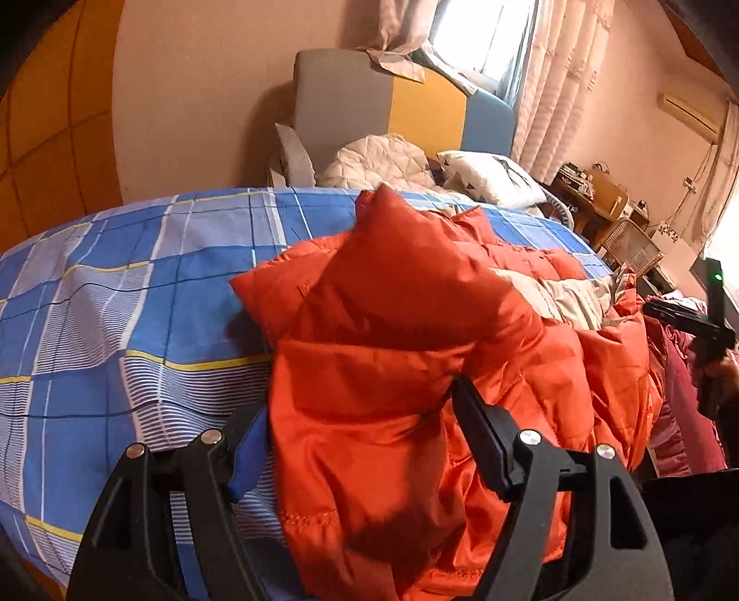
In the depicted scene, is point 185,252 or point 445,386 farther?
point 185,252

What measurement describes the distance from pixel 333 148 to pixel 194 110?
2.388 feet

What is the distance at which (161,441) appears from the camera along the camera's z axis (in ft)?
0.435

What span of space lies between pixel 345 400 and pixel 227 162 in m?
1.416

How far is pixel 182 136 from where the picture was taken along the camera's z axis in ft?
3.043

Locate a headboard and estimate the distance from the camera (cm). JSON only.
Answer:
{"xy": [406, 111], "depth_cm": 91.7}

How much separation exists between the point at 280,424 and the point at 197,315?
17.9cm

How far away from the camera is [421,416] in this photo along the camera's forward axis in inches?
4.39

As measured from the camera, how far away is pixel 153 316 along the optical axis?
8.18 inches

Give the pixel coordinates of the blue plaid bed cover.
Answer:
[116,286]

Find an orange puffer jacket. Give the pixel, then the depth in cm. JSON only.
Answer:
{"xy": [415, 332], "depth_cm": 10.4}

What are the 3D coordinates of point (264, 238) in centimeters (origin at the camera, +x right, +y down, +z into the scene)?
(-12.5, -8.4, 32.1)

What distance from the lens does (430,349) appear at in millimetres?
106

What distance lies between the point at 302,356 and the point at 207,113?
138.7cm

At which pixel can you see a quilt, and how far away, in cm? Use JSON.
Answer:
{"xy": [373, 162], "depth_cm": 81.5}

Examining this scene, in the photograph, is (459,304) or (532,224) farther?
(532,224)

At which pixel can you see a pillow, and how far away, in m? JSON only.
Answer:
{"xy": [493, 175], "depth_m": 0.845}

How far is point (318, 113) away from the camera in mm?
824

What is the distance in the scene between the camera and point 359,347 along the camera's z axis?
10.8 cm

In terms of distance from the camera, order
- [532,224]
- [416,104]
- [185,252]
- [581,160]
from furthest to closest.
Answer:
[581,160], [416,104], [532,224], [185,252]

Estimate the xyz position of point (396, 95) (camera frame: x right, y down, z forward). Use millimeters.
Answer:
(106, -819, 867)

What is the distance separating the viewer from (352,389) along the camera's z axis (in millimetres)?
105
